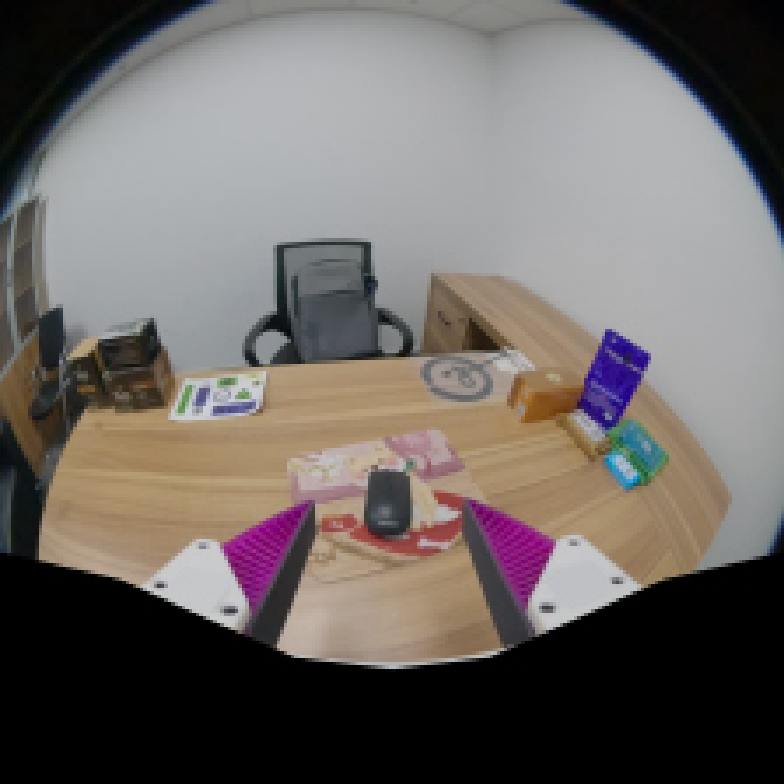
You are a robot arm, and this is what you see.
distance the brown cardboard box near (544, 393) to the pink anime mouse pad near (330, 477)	15.7 inches
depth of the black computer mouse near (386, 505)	14.0 inches
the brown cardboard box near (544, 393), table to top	3.1 inches
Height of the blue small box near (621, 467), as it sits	1.0 inches
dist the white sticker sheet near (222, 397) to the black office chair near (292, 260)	32.9 inches
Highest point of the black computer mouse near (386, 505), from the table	1.4 inches
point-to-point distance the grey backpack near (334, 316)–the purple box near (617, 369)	37.8 inches
